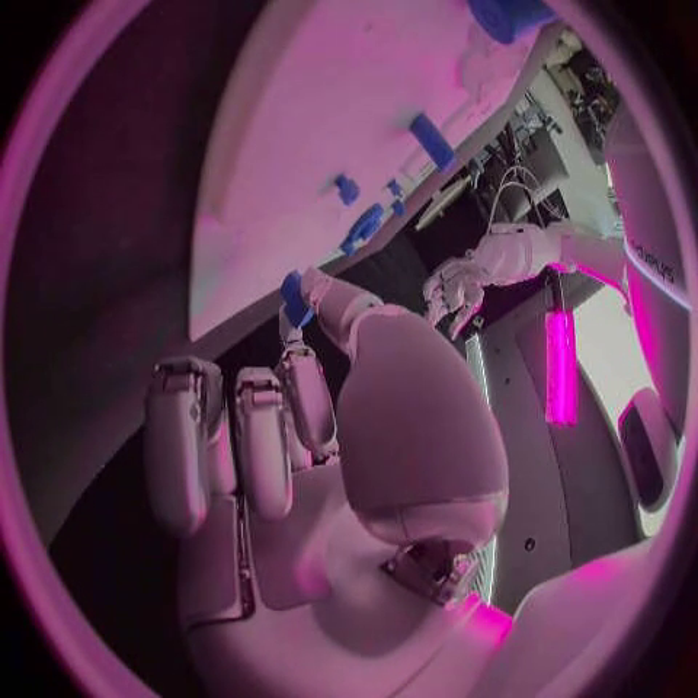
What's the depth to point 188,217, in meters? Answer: 0.065 m
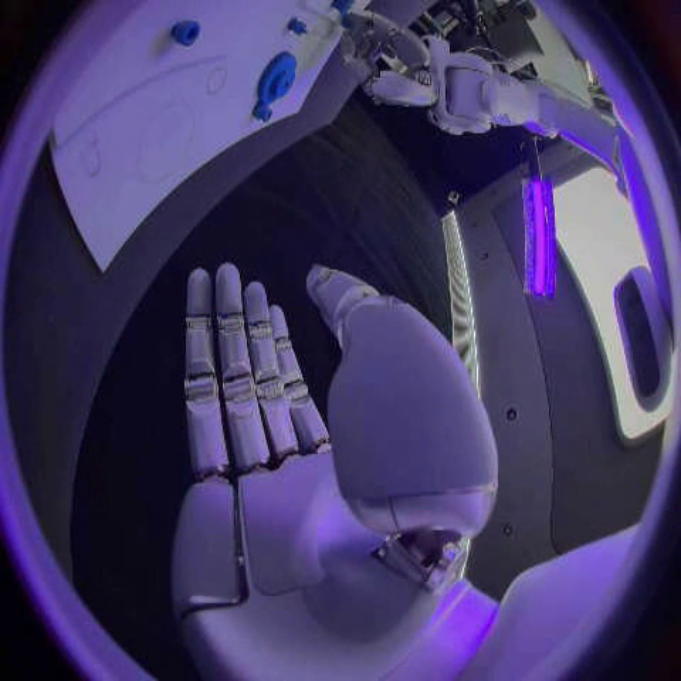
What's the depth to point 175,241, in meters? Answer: 0.198 m
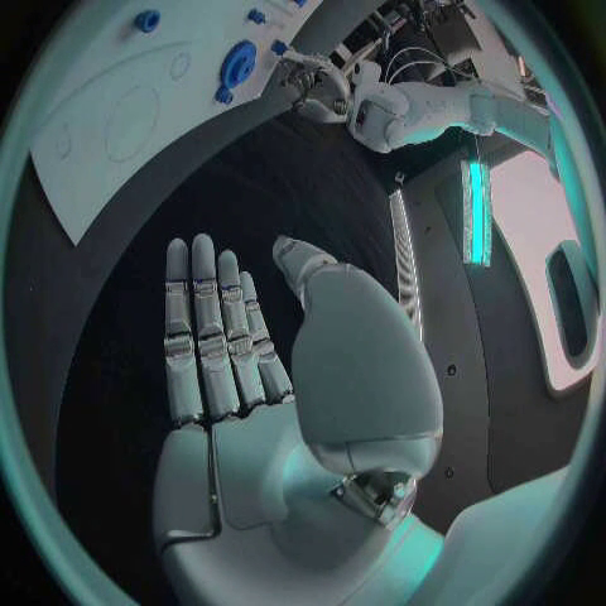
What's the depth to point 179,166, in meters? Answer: 0.200 m
